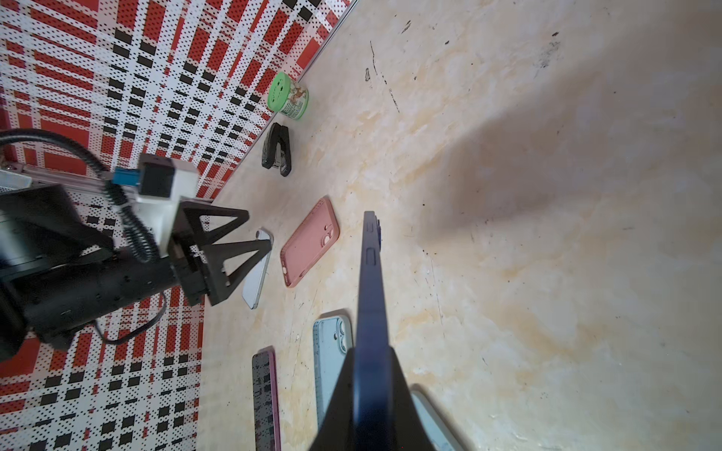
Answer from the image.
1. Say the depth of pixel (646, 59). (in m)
The distance between the lens and pixel (646, 59) is 0.168 m.
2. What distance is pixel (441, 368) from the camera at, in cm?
Pixel (441, 368) appears at a camera distance of 23.1 cm.
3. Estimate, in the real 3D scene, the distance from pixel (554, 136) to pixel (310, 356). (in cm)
The distance separating pixel (554, 136) and pixel (310, 356) is roughly 37.3 cm.
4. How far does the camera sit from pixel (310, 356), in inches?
Looking through the camera, pixel (310, 356) is about 14.4 in away.
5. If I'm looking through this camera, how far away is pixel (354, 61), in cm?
In camera coordinates, pixel (354, 61) has a depth of 40.3 cm.
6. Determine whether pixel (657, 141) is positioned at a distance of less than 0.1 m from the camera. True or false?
false
